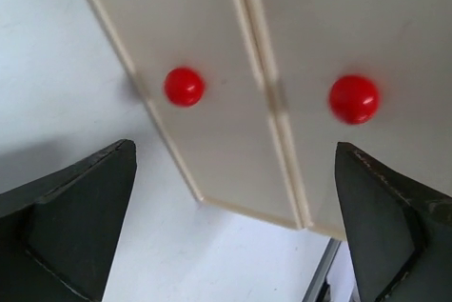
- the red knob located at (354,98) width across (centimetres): 2
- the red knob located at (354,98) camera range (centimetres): 14
